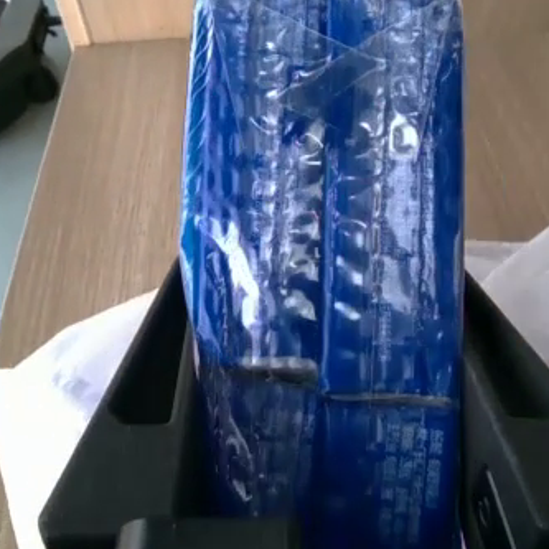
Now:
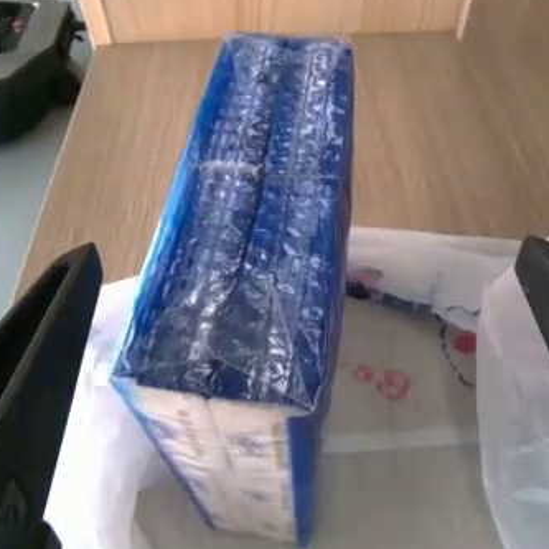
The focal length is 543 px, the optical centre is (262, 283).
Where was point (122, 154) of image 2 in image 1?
[106, 154]
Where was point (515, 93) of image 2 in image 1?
[483, 85]
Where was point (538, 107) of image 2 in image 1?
[505, 99]
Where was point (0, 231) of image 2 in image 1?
out of view
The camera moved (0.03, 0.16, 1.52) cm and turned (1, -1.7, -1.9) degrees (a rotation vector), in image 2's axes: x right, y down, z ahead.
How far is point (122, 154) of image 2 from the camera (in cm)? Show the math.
Match in image 1: (106, 154)
Lens distortion: small
With the camera's turn undone = (106, 154) rotated by (-1, 1.7, 1.9) degrees = (128, 160)
Shift in x = 128 − 122 = 6 px, too small to triangulate
Estimated depth ≈ 41.0 cm
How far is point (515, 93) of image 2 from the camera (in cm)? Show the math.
Match in image 1: (483, 85)
Lens distortion: small
With the camera's turn undone = (483, 85) rotated by (-1, 1.7, 1.9) degrees = (507, 101)
Shift in x = 507 − 515 = -8 px, too small to triangulate
Estimated depth ≈ 44.4 cm
